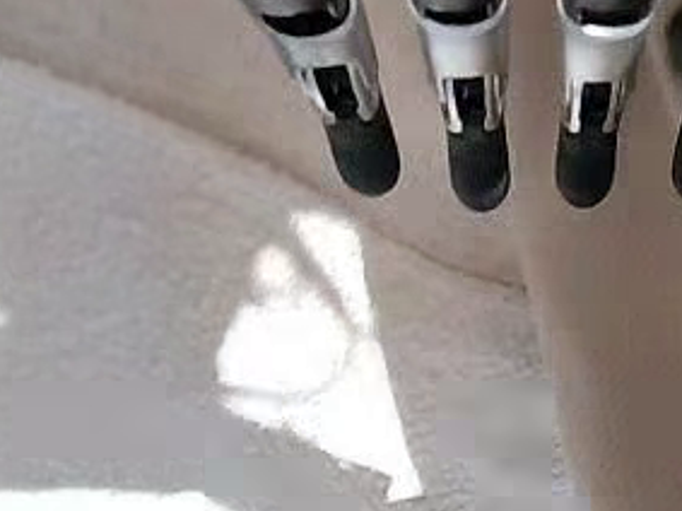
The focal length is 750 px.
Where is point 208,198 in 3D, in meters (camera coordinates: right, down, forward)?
(-0.059, -0.024, 0.376)

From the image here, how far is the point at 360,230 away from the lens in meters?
0.364

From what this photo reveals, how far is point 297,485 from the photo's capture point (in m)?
0.408

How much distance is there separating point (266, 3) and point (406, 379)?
27.7cm

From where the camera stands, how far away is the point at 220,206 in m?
0.376

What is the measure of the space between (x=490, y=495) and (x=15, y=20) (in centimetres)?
30.7

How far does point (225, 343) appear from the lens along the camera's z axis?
1.287ft

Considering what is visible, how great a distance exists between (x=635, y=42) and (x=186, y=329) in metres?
0.291

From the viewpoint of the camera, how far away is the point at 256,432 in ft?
1.322

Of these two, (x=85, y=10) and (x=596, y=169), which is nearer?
(x=596, y=169)

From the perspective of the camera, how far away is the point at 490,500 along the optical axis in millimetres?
389

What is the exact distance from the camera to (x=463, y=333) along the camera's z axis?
0.368 m

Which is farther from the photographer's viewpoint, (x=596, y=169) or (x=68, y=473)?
(x=68, y=473)

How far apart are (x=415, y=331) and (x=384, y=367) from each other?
0.026 metres

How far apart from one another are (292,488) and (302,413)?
0.047 meters

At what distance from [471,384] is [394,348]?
4.4 centimetres

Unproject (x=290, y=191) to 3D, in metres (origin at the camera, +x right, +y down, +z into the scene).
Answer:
(-0.021, -0.028, 0.367)

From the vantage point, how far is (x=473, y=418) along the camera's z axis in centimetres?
37.9

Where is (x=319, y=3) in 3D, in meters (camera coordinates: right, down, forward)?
(-0.002, -0.038, 0.127)

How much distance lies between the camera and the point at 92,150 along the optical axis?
0.380m
